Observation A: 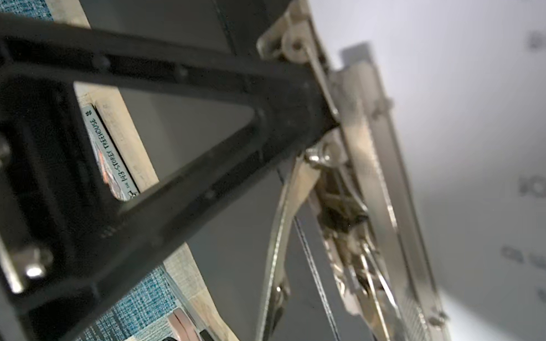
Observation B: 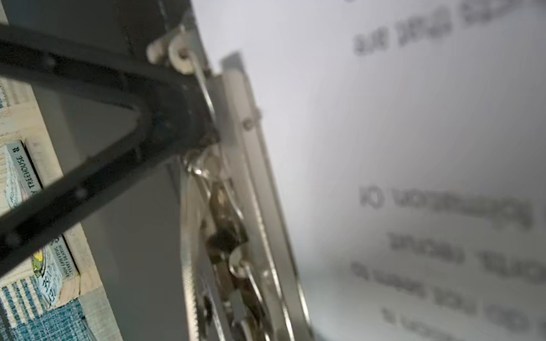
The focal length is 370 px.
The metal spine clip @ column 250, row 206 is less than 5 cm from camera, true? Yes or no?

no

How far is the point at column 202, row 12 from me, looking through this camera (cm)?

7.5 cm

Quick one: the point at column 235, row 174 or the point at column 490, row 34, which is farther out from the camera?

the point at column 235, row 174

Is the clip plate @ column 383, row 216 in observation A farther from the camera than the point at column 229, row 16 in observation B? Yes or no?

yes

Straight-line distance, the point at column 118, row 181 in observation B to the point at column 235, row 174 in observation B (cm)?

2.8 cm

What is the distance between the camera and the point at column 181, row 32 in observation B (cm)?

8.1 cm

